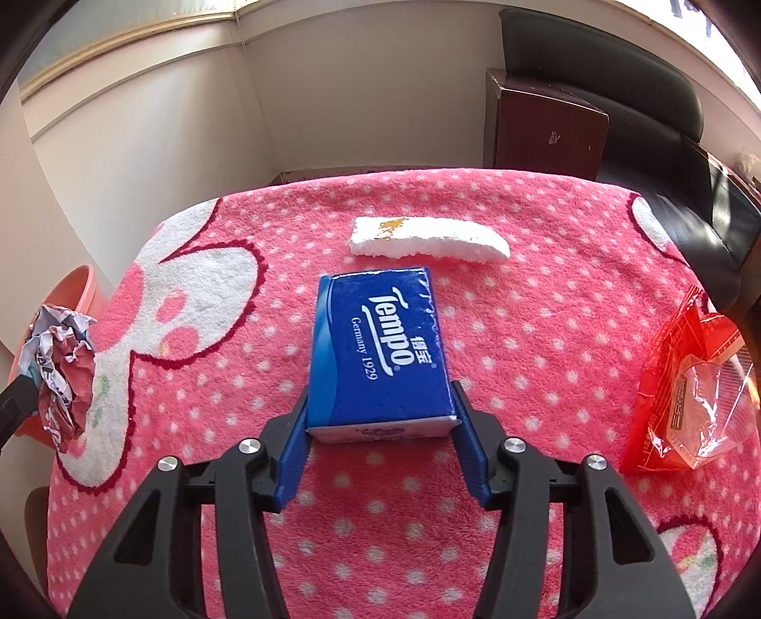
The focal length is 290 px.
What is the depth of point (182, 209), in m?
0.80
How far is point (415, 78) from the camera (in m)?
0.83
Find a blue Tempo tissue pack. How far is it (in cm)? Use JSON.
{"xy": [379, 381], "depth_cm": 10.2}
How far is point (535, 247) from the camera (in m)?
0.17
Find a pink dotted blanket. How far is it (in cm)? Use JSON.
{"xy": [202, 338], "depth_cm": 15.6}
